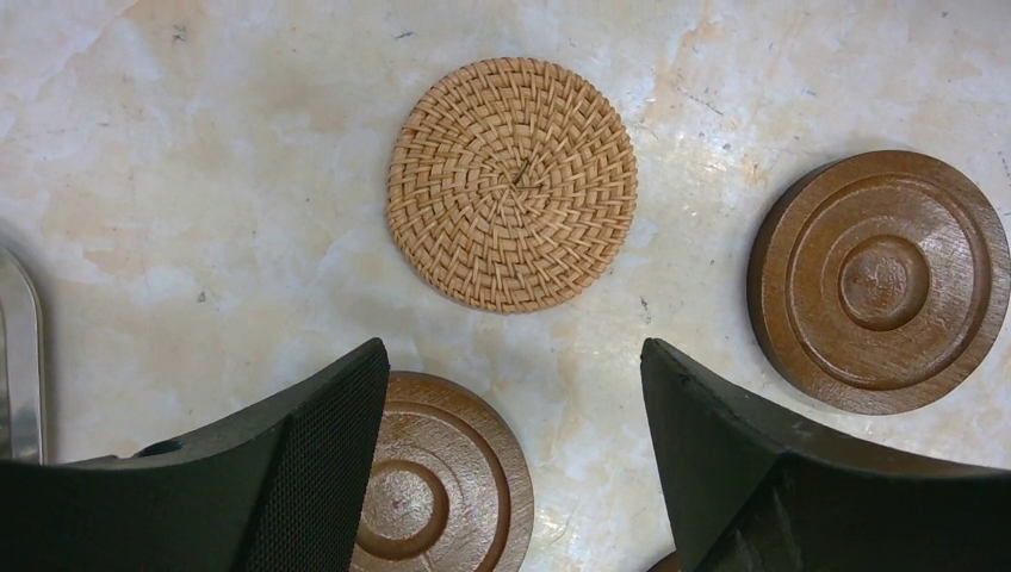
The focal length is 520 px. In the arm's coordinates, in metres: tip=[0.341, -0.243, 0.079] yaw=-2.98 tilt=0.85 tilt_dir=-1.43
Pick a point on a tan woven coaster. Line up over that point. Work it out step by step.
Tan woven coaster: pixel (510, 207)
Spot straight below the gripper: (509, 329)
Error right in the image ≈ 0.000 m
Error up in the image ≈ 0.049 m
Image right, in the arm's axes = (cos(yaw), sin(yaw)) = (cos(-2.98), sin(-2.98)) = (-0.987, -0.161)
Image up, in the arm's axes = (-sin(yaw), cos(yaw)) = (0.161, -0.987)
Move = error right · image right + error up · image up = 0.000 · (-0.987, -0.161) + 0.049 · (0.161, -0.987) = (0.008, -0.048) m
Target = tip + move = (0.341, -0.243) + (0.008, -0.048) = (0.349, -0.291) m
Length of the move = √(0.008² + (-0.048)²) = 0.049 m
Lined up to begin with (within 0.02 m)? 0.049 ≥ 0.02, so no
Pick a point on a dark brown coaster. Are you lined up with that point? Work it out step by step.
Dark brown coaster: pixel (879, 280)
Spot straight below the gripper: (509, 329)
Error right in the image ≈ 0.155 m
Error up in the image ≈ 0.021 m
Image right, in the arm's axes = (cos(yaw), sin(yaw)) = (cos(-2.98), sin(-2.98)) = (-0.987, -0.161)
Image up, in the arm's axes = (-sin(yaw), cos(yaw)) = (0.161, -0.987)
Move = error right · image right + error up · image up = 0.155 · (-0.987, -0.161) + 0.021 · (0.161, -0.987) = (-0.150, -0.046) m
Target = tip + move = (0.341, -0.243) + (-0.150, -0.046) = (0.191, -0.289) m
Length of the move = √((-0.150)² + (-0.046)²) = 0.157 m
Lined up (within 0.02 m)? 0.157 ≥ 0.02, so no
